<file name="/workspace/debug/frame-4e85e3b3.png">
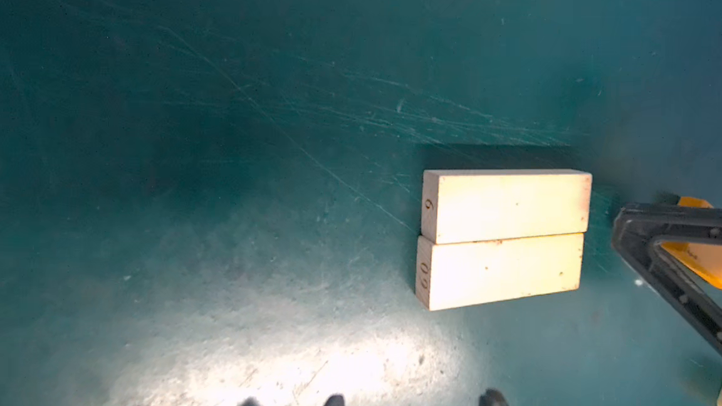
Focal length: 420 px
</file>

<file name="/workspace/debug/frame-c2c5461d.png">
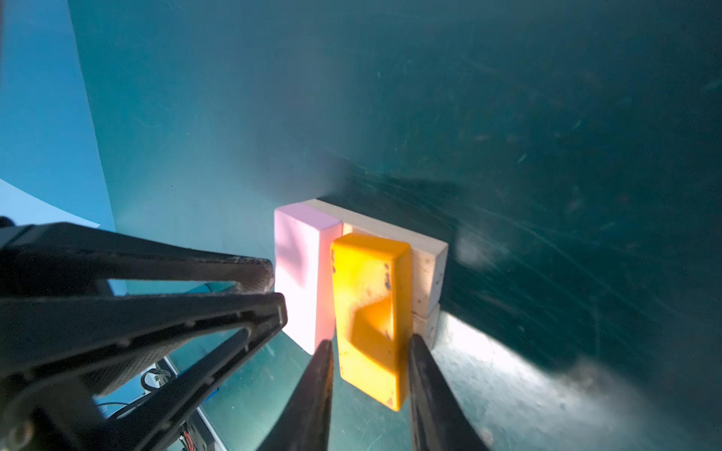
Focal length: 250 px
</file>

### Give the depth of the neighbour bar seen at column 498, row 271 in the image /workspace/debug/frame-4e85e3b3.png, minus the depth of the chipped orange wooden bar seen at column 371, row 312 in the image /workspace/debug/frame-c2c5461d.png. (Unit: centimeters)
8.3

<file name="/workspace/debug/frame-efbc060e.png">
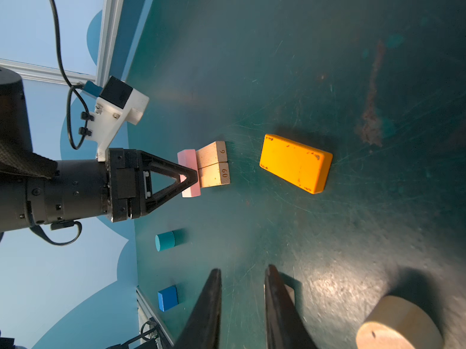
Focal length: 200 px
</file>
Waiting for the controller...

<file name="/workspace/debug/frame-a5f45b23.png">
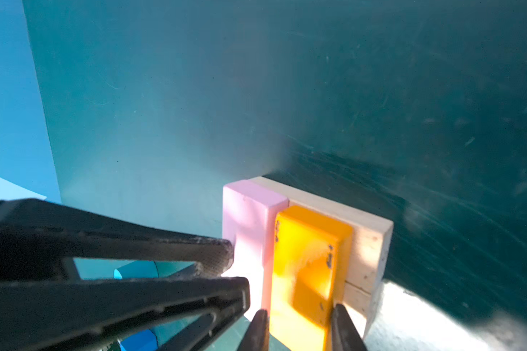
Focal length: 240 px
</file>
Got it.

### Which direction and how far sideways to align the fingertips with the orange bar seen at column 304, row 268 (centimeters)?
0.5 to the right

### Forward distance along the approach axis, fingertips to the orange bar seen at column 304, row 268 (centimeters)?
0.6

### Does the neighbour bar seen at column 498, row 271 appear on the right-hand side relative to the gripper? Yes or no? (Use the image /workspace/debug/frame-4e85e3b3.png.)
Yes.

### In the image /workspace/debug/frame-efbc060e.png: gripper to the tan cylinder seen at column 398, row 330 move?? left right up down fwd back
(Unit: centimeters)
7.6 to the right, 2.1 down, 1.1 back

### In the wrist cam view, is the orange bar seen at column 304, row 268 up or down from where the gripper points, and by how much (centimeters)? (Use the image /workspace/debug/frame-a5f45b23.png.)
1.9 up

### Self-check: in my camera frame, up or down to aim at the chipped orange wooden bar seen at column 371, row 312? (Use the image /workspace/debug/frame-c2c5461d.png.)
up

